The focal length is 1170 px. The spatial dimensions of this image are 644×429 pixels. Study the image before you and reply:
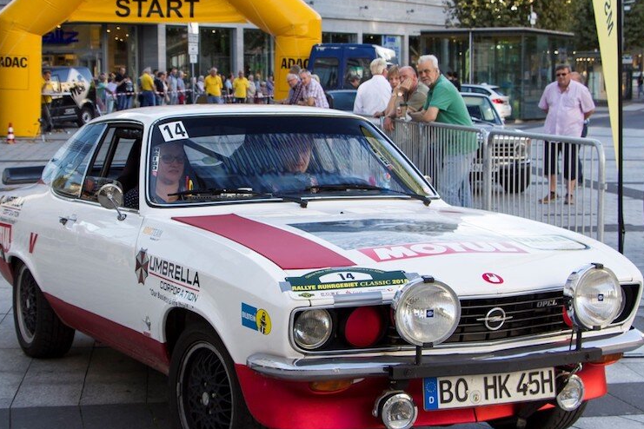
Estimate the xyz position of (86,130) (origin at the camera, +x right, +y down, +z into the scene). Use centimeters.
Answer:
(-141, -50, 692)

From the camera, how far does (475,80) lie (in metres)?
41.3

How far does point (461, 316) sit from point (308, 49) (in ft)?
66.4

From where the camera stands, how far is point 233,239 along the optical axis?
16.1ft

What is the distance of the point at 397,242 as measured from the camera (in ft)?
16.1

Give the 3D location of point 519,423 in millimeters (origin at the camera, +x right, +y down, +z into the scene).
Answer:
(926, 982, 5595)

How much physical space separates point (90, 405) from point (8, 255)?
158cm

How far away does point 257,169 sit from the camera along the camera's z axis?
5897mm

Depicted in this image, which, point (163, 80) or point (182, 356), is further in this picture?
point (163, 80)

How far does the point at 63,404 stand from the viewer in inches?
243

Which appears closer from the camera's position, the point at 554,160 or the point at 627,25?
the point at 554,160

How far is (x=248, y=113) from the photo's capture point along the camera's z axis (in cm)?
611

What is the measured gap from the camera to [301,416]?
4.47 meters

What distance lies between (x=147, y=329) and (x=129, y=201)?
0.76m

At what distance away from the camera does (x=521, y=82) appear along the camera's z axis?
40.9 m

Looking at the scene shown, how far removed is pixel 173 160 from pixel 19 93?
22.6 metres

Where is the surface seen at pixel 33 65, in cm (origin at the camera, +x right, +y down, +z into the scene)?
(-675, -349, 2697)

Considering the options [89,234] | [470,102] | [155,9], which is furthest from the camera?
[155,9]

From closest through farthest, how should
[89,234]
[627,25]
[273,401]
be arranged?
[273,401] < [89,234] < [627,25]

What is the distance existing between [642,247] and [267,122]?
279 inches

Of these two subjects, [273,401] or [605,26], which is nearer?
[273,401]

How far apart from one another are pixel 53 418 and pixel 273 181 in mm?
1647

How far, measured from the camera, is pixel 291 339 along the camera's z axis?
4.35 metres
